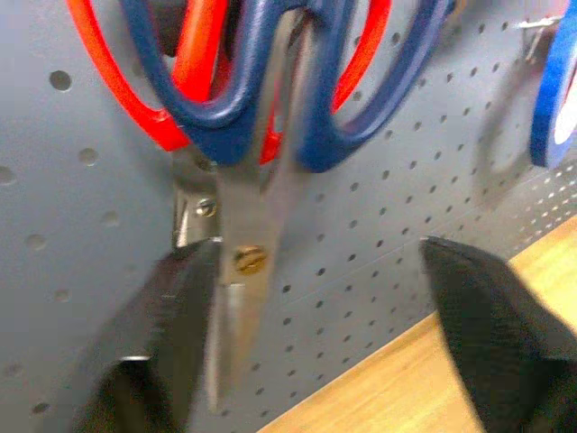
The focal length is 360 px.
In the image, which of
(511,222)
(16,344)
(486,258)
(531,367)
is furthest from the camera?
(511,222)

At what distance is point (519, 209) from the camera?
0.332 m

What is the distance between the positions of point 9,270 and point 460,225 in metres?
0.285

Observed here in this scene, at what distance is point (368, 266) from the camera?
23.7 cm

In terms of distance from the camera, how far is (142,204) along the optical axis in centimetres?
13.8

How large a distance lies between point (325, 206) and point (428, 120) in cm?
8.3

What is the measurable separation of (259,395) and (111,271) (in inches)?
5.52

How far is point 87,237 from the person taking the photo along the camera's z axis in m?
0.132

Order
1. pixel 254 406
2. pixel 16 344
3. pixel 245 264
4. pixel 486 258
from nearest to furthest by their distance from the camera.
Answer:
pixel 486 258 < pixel 245 264 < pixel 16 344 < pixel 254 406

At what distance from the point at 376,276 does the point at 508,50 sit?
0.559 feet

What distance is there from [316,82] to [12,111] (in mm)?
92

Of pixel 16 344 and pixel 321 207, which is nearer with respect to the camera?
pixel 16 344

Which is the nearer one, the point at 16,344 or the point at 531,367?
the point at 531,367

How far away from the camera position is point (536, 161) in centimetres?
22.2

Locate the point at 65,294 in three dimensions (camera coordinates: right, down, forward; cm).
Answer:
(-8.7, 3.0, 13.7)

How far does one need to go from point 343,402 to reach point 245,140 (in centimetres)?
23.4

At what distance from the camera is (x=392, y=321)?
28.7 cm

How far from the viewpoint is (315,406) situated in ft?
0.833

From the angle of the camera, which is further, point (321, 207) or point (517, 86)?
point (517, 86)

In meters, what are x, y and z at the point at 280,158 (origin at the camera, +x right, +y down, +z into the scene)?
(-0.002, -0.016, 0.096)

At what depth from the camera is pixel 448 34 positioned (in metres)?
0.189

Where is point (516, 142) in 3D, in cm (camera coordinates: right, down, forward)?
(18.1, -6.0, 27.4)

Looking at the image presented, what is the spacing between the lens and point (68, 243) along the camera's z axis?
0.426ft
